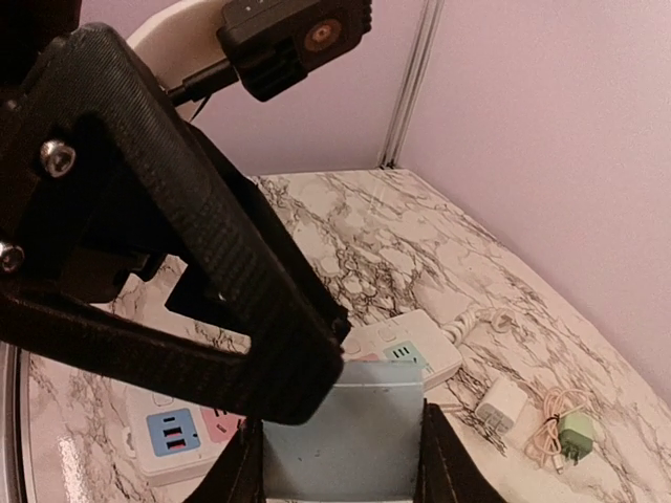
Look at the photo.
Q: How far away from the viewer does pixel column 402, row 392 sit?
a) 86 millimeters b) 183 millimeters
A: a) 86 millimeters
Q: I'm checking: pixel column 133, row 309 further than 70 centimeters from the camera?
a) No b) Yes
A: a) No
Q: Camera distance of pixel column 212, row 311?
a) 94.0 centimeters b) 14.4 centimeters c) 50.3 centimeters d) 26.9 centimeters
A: b) 14.4 centimeters
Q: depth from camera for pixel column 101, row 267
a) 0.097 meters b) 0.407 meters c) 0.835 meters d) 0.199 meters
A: a) 0.097 meters
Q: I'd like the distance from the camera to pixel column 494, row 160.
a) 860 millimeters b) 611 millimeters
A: b) 611 millimeters
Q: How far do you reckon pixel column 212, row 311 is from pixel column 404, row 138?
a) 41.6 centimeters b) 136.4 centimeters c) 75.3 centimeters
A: c) 75.3 centimeters
